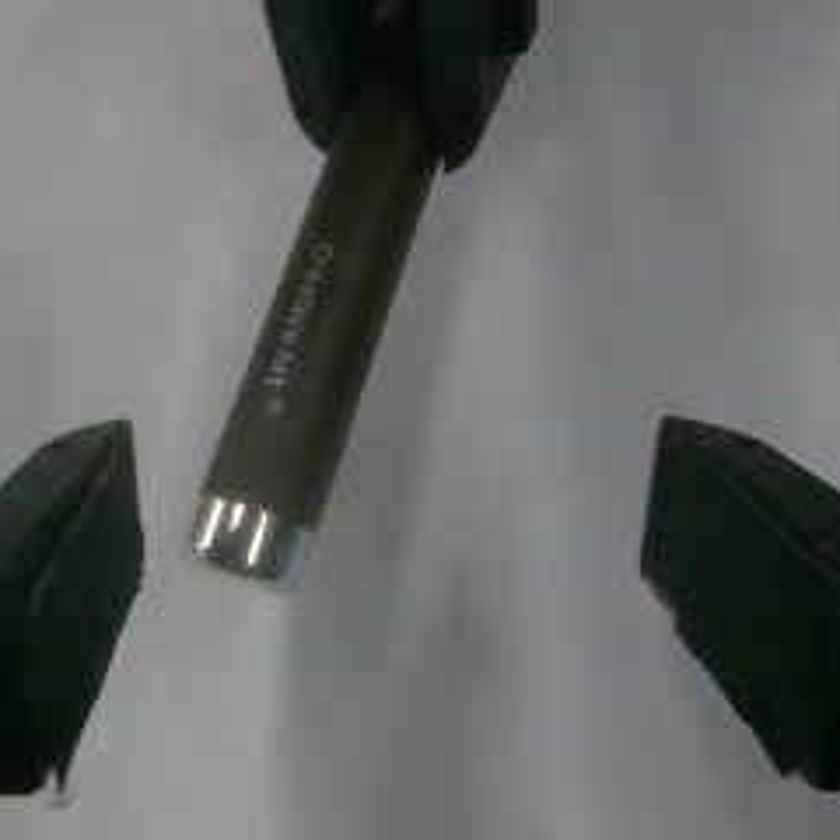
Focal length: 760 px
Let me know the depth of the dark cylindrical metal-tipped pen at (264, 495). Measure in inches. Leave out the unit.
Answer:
4.3
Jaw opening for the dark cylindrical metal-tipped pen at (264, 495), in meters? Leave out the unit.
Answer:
0.017
